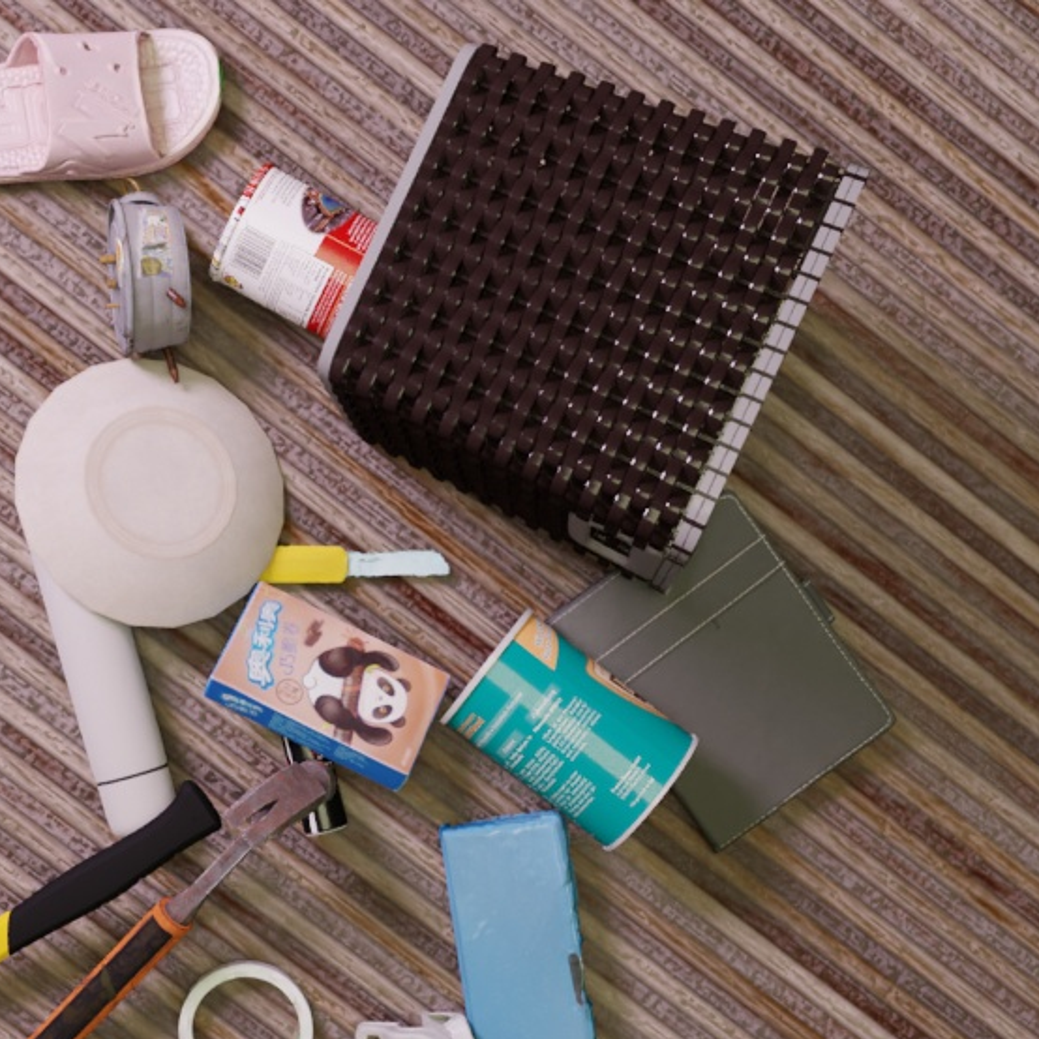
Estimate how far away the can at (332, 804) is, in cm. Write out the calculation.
Edge pixels: (285, 736), (310, 836)
True size: about 7.2 cm
Size in pixels = sqrt((310 - 285)^2 + (836 - 736)^2) = 103 px
Focal length: about 1720 px
Distance from the camera = focal length * true size / size in pixels = 1720 * 7.2 / 103 = 120.2 cm
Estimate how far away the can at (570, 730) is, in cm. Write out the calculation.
Edge pixels: (480, 665), (659, 804)
True size: about 15.4 cm
Size in pixels = sqrt((659 - 480)^2 + (804 - 665)^2) = 227 px
Distance from the camera = focal length * true size / size in pixels = 1720 * 15.4 / 227 = 116.7 cm
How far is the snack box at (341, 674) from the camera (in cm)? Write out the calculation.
Edge pixels: (231, 635), (427, 732)
True size: about 15.1 cm
Size in pixels = sqrt((427 - 231)^2 + (732 - 635)^2) = 219 px
Distance from the camera = focal length * true size / size in pixels = 1720 * 15.1 / 219 = 118.6 cm
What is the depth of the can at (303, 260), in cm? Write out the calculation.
Edge pixels: (226, 219), (350, 282)
True size: about 9.5 cm
Size in pixels = sqrt((350 - 226)^2 + (282 - 219)^2) = 139 px
Distance from the camera = focal length * true size / size in pixels = 1720 * 9.5 / 139 = 117.6 cm
